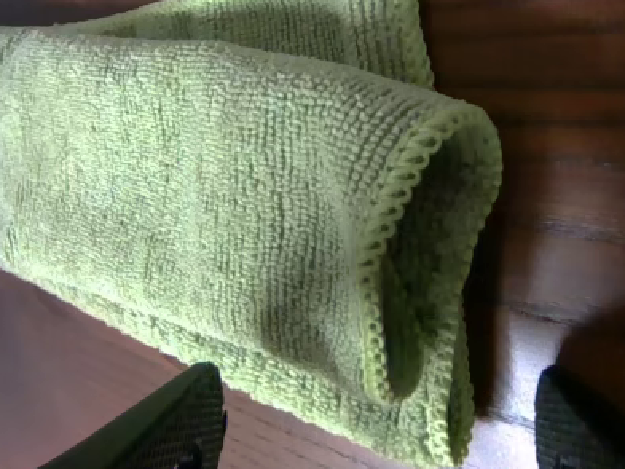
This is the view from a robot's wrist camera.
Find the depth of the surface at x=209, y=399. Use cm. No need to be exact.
9 centimeters.
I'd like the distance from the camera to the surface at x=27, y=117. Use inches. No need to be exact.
6 inches.
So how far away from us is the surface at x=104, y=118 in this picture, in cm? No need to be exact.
13 centimeters.
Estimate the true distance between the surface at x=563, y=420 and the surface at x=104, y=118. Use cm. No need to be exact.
12 centimeters.
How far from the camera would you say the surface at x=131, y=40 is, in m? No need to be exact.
0.13 meters.
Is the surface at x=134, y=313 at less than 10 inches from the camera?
Yes.
